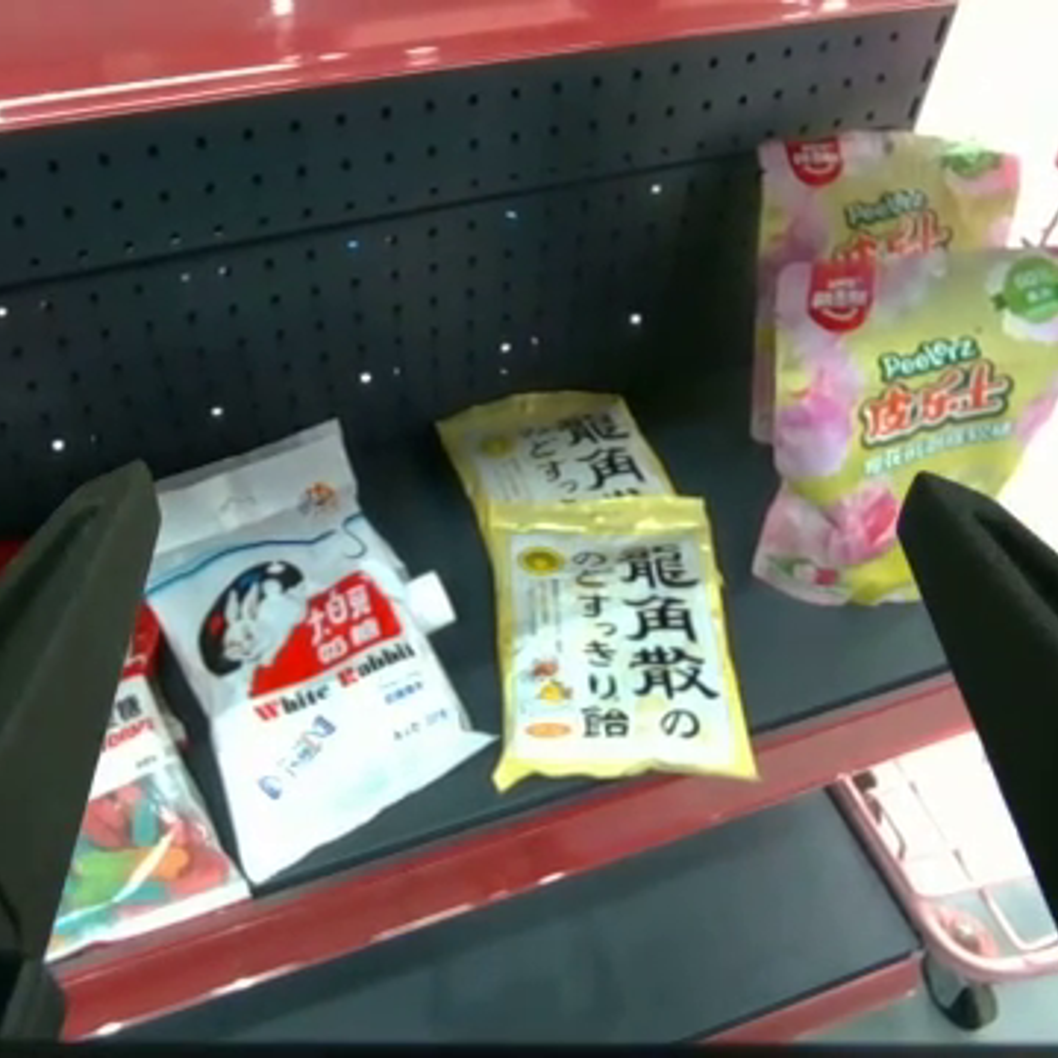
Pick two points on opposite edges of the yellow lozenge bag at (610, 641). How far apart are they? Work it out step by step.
Physical span ≈ 12.3 cm
Edges: (500, 646), (726, 636)
Span in the image = sqrt((726 - 500)^2 + (646 - 636)^2) = 226 px
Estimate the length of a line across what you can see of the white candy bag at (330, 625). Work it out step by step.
Physical span ≈ 12.2 cm
Edges: (195, 691), (407, 588)
Span in the image = sqrt((407 - 195)^2 + (691 - 588)^2) = 236 px
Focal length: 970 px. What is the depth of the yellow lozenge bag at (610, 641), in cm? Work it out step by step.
Distance from the camera = focal length * physical span / span in the image = 970 * 12.3 / 226 = 52.8 cm
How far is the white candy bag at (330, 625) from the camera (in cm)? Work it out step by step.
Distance from the camera = focal length * physical span / span in the image = 970 * 12.2 / 236 = 50.1 cm
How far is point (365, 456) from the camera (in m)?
0.650
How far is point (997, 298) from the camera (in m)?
0.483
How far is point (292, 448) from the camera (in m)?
0.564
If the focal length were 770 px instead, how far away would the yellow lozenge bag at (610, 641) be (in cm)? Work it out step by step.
Distance from the camera = focal length * physical span / span in the image = 770 * 12.3 / 226 = 41.9 cm
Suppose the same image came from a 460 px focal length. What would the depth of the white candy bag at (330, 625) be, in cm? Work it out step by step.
Distance from the camera = focal length * physical span / span in the image = 460 * 12.2 / 236 = 23.8 cm
